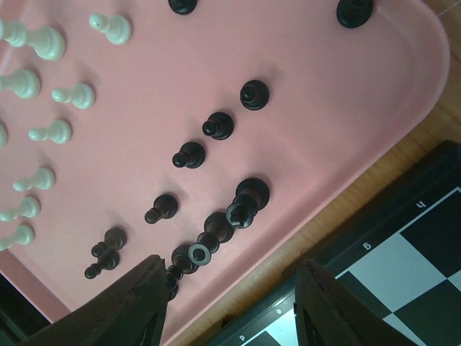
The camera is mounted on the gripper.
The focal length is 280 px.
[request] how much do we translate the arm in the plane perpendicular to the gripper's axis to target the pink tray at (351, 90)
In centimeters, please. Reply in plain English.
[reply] The lateral and vertical move bringing the gripper in line with the pink tray at (351, 90) is 5.8 centimeters right and 4.8 centimeters up.
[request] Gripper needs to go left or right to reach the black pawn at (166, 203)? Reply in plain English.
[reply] Horizontally, the black pawn at (166, 203) is offset from the gripper to the left.
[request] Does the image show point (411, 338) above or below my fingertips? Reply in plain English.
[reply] Point (411, 338) appears below the fingertips in the image.
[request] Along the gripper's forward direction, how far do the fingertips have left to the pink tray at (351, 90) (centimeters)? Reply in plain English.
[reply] For the fingertips to be even with the pink tray at (351, 90), the arm must advance 7.4 centimeters.
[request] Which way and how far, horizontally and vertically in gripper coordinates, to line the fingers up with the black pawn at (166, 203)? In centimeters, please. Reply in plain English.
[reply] To center the black pawn at (166, 203) on the tool axis, the gripper moves 4.3 centimeters left and 2.1 centimeters down.
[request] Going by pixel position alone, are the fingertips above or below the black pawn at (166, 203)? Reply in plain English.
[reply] The fingertips appear below the black pawn at (166, 203) in the photo.
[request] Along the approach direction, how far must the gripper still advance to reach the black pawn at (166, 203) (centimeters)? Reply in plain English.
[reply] Along the tool axis, the black pawn at (166, 203) sits beyond the tool tip by 7.7 centimeters.
